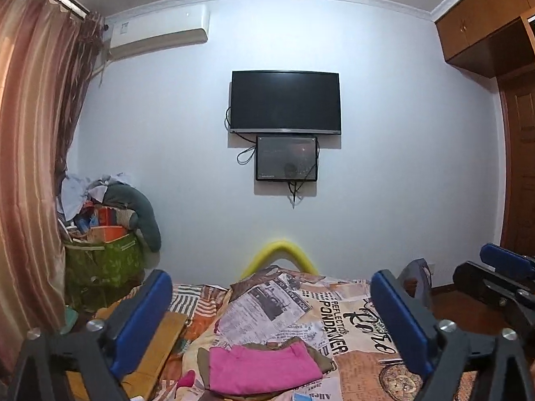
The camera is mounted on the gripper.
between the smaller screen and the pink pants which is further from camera The smaller screen.
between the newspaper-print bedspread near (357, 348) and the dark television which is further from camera The dark television.
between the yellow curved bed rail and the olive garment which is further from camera The yellow curved bed rail.
